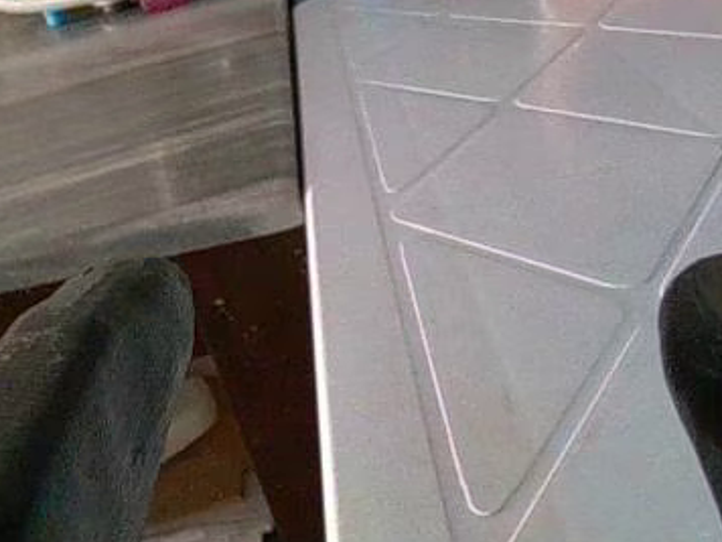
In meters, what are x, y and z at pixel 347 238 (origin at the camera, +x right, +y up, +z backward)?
(-0.005, 0.012, -0.310)

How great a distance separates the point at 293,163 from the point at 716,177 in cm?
18.1

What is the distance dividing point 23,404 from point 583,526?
141mm

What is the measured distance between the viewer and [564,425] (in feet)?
0.67

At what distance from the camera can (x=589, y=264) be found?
0.861 ft

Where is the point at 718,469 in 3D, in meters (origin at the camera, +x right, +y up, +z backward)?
(0.038, -0.021, -0.087)

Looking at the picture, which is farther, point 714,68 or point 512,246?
point 714,68

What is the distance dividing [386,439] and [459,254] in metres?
0.09

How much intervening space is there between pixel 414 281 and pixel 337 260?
3.5cm

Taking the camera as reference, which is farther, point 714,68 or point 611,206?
point 714,68

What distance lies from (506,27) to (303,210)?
8.59 inches

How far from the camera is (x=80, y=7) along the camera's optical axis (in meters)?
0.70

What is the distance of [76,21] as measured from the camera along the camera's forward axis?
703 mm

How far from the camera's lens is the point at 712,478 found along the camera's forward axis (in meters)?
0.09

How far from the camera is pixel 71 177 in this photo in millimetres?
414

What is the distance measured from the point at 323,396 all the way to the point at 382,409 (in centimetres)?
2.0

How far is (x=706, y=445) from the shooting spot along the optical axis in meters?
0.09

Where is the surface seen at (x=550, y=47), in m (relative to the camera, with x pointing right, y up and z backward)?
(0.104, 0.122, -0.448)

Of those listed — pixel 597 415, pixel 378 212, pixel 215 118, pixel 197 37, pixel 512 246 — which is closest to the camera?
pixel 597 415

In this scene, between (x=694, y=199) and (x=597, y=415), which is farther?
(x=694, y=199)

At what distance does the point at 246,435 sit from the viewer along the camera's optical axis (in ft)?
1.51

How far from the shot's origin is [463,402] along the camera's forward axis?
0.720ft

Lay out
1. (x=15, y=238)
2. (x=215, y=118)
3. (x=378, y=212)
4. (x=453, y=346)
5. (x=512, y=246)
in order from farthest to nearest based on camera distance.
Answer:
(x=215, y=118) > (x=15, y=238) > (x=378, y=212) > (x=512, y=246) > (x=453, y=346)
